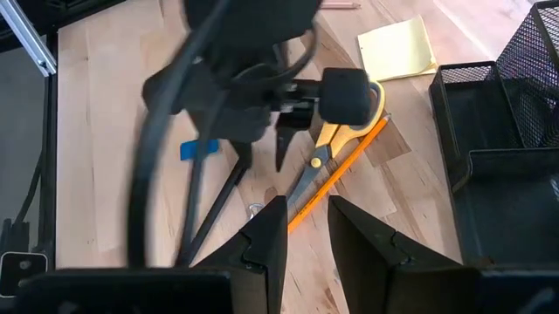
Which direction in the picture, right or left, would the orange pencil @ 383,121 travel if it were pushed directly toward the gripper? left
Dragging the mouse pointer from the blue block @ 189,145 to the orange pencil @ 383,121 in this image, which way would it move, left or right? right
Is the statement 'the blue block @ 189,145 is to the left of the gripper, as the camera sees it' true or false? true
